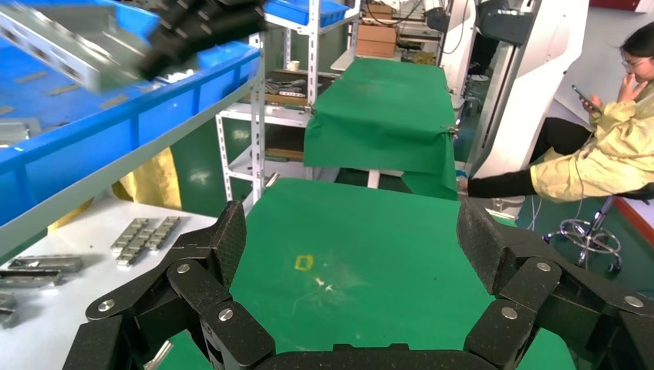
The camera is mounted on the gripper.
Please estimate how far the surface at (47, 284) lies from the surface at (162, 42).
about 53.8 centimetres
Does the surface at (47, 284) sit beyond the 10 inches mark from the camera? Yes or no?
yes
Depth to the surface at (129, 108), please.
about 30.5 centimetres
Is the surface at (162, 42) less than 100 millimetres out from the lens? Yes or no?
no
